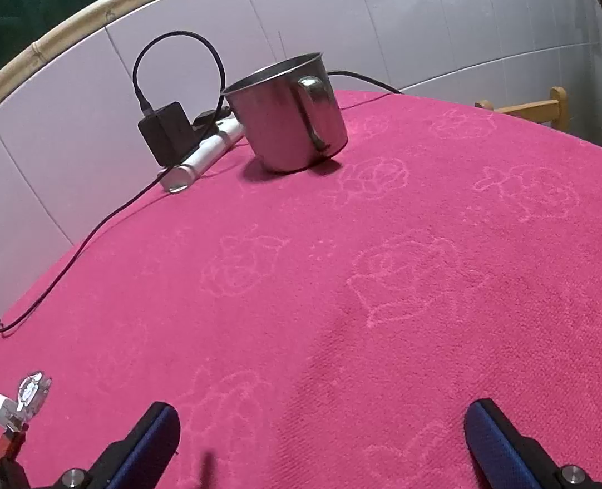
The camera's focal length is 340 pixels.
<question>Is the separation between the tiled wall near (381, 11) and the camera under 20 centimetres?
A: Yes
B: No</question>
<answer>B</answer>
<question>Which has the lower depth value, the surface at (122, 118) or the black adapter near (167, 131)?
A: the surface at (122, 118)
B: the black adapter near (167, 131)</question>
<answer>B</answer>
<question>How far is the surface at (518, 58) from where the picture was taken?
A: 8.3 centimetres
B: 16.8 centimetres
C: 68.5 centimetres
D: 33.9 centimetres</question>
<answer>C</answer>
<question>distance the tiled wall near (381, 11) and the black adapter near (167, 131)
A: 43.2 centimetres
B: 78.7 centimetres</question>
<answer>A</answer>
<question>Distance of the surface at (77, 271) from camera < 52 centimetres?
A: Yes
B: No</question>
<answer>A</answer>
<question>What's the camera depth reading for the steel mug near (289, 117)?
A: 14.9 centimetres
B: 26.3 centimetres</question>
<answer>B</answer>
